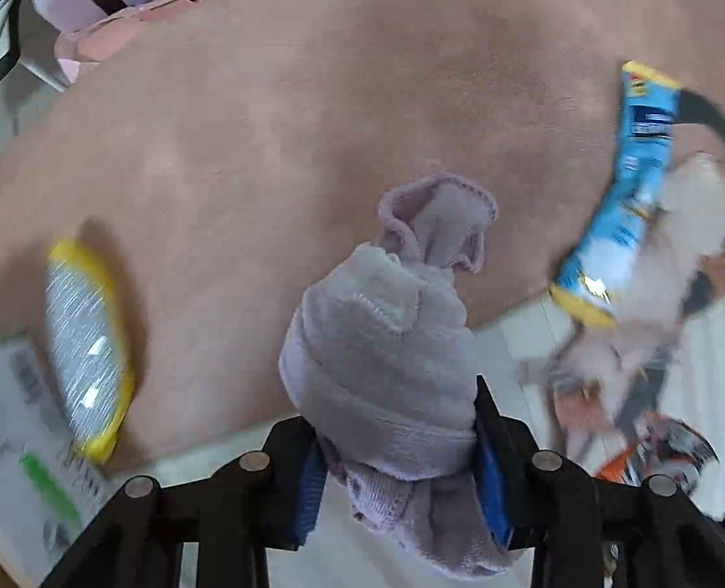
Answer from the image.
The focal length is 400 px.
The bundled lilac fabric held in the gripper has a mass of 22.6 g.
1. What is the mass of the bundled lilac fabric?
22.6 g
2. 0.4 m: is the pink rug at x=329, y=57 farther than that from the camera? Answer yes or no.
No.
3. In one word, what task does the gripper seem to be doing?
Tidying
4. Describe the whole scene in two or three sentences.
A black two-jaw gripper holds a bundled, pale lilac piece of fabric that looks like a rolled-up sock. Below it are a pinkish-brown mat or rug and a pale floor, with a silver and yellow item on the left and a blue and yellow packet on the right. Other items, including patterned fabric and a crumpled shiny wrapper, lie near the right edge.
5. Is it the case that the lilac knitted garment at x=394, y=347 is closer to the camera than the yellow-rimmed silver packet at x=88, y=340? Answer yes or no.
Yes.
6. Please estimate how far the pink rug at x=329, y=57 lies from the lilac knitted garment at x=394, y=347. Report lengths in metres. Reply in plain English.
0.177 m
